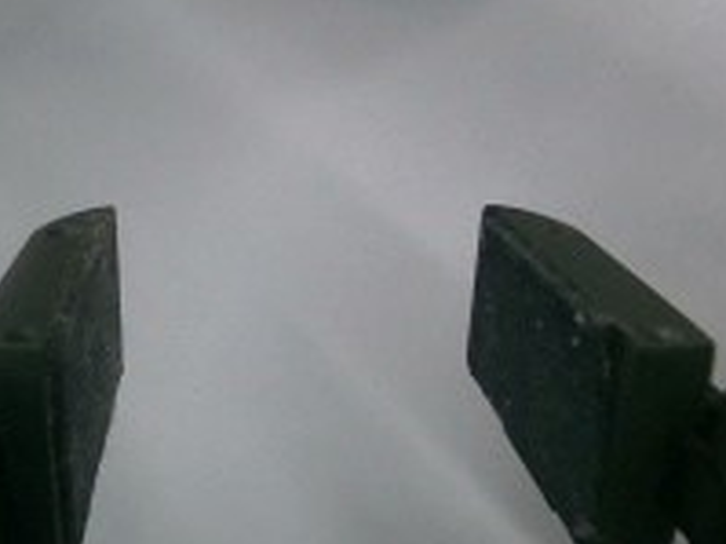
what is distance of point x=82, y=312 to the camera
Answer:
79 mm
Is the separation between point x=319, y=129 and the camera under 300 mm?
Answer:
yes
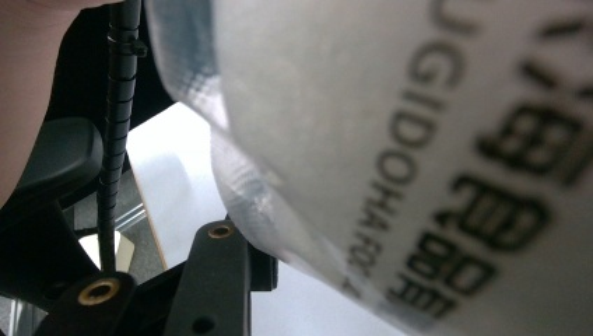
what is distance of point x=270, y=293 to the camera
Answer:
213 mm
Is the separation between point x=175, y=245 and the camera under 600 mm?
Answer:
yes
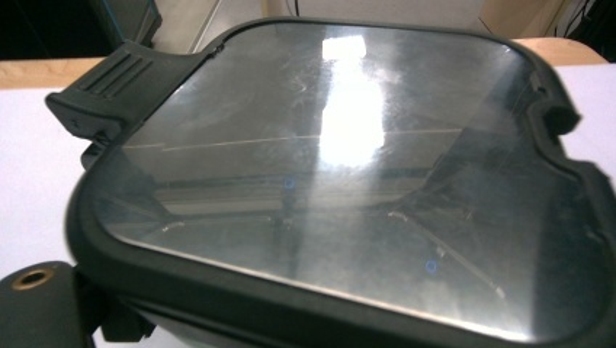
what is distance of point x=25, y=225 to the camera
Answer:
151 mm
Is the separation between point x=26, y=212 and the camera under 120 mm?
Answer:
no
